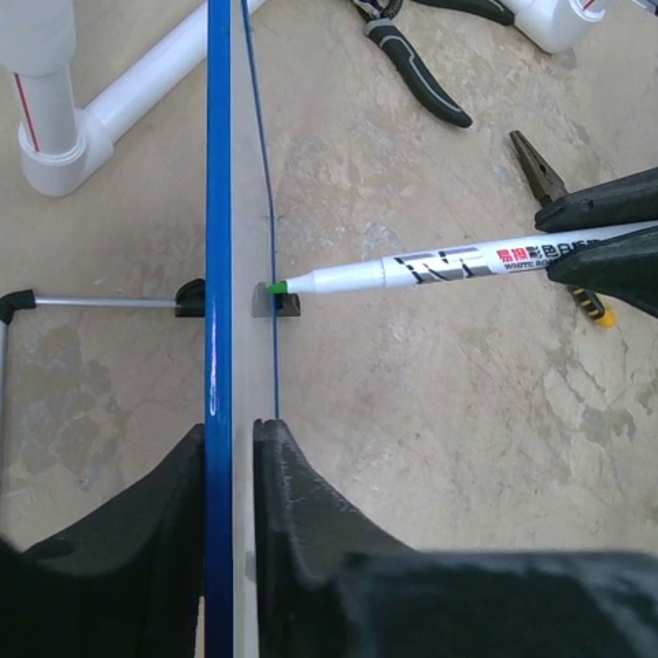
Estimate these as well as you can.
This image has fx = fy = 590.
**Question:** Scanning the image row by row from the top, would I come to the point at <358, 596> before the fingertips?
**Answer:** No.

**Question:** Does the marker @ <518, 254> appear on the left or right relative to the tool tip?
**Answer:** I'm going with right.

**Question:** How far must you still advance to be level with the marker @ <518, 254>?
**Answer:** Around 4.9 centimetres to go.

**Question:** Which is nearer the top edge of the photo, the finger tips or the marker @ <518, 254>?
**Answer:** The marker @ <518, 254> is nearer the top of the photo than the finger tips.

